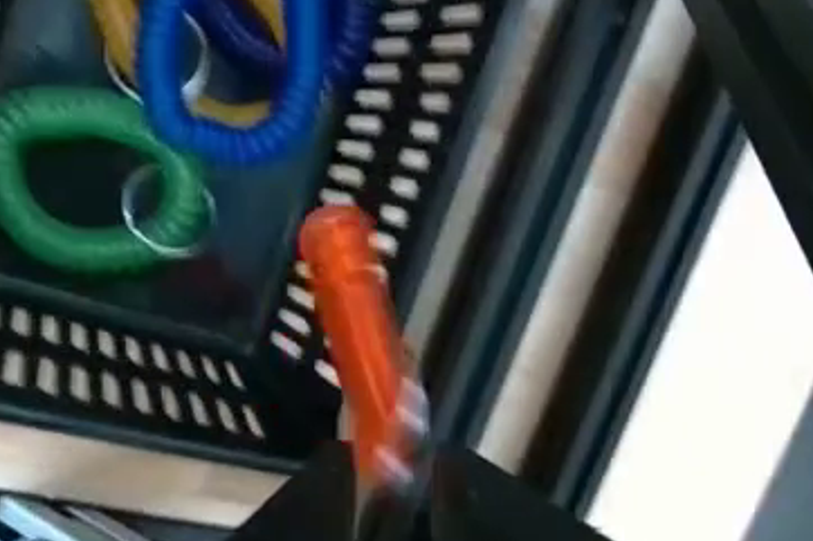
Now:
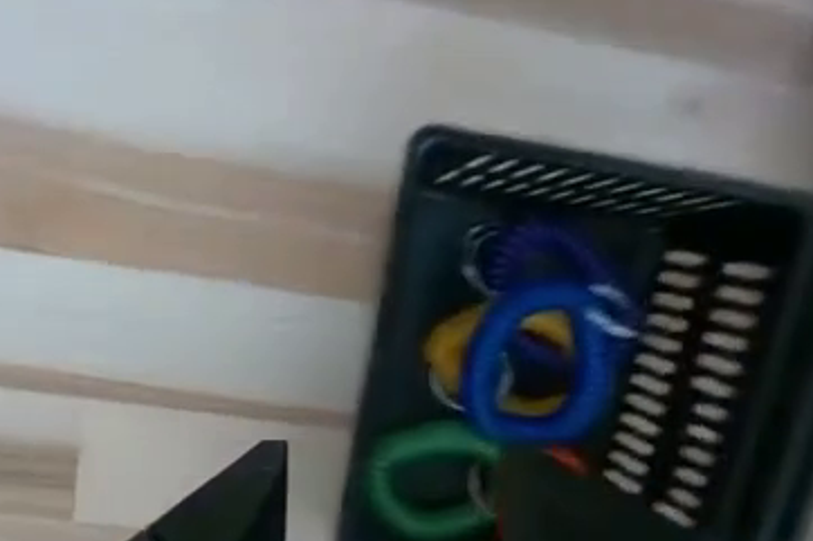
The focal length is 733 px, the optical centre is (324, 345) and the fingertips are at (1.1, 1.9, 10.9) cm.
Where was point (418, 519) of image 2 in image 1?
[56, 233]
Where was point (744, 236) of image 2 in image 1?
out of view
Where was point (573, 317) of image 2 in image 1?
out of view
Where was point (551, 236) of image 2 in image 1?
out of view
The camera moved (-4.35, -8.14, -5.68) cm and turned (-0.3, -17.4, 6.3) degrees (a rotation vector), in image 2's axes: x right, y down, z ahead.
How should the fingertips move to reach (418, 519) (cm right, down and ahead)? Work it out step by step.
In image 1: (56, 233)
Lens distortion: small
Corrected for the turn = (56, 233) rotated by (0.3, 17.4, -6.3) degrees = (279, 253)
Parallax in y = 253 - 519 = -266 px
Pixels from centre = 253 - 345 = -92 px
Depth = (focal length * move down - pixels from centre * move ahead) / parallax = (733 * (-8.14) - (-92) * (-5.68)) / (-266) = (-5966.62 - 522.56) / (-266) = -6489.18 / (-266) = 24.4 cm
Right of the camera = (x - centre x) * depth / focal length = (418 - 324) * 24.4 / 733 = 3.1 cm
Down from the camera = (y - centre y) * depth / focal length = (519 - 345) * 24.4 / 733 = 5.8 cm
From the fingertips = (right, down, depth) - fingertips = (3.1, 5.8, 24.4) - (1.1, 1.9, 10.9) = (2.0, 3.9, 13.5) cm
Between the fingers? no
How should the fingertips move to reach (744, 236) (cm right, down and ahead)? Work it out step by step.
In image 1: out of view, so can't triangulate
Depth by eye: about 20.1 cm
Right of the camera = (x - centre x) * depth / focal length = (744 - 324) * 20.1 / 733 = 11.5 cm
Down from the camera = (y - centre y) * depth / focal length = (236 - 345) * 20.1 / 733 = -3.0 cm
From the fingertips = (right, down, depth) - fingertips = (11.5, -3.0, 20.1) - (1.1, 1.9, 10.9) = (10.4, -4.9, 9.2) cm
Between the fingers? no
